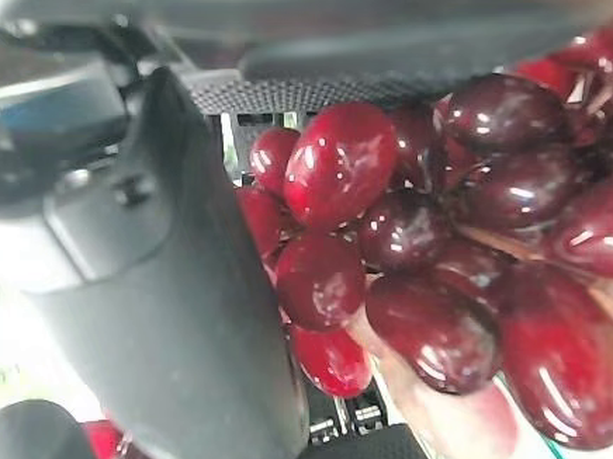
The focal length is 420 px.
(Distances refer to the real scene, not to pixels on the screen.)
What is the distance between the spot at pixel column 570, row 348 and the spot at pixel column 238, row 226, measured point to point? No need to be exact.
Answer:
68mm
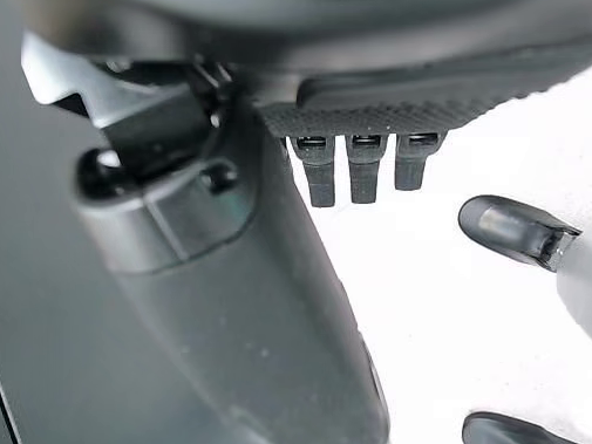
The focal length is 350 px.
What is the distance between the spot at pixel column 252, row 367 and the spot at pixel column 468, row 229, measured point to point? No need to be exact.
Answer:
473mm
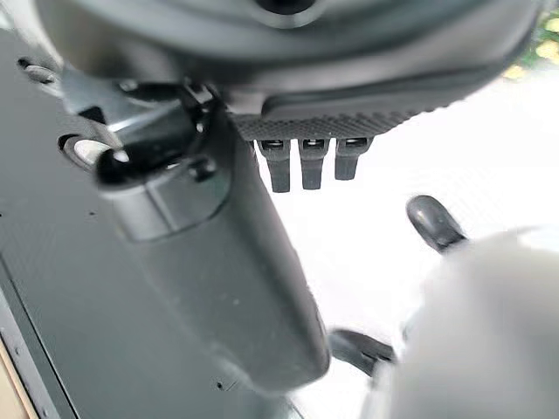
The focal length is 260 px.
What is the distance between the spot at pixel column 247, row 130 and the spot at pixel column 119, row 227, measured point to point? No need to be exact.
Answer:
47mm
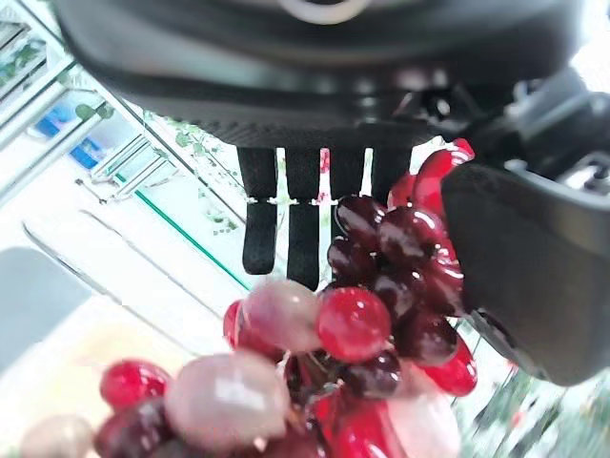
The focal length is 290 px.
What is the distance between the spot at pixel column 253, row 179 and the spot at pixel column 305, row 379, measured point to point? No need to be exact.
Answer:
78mm
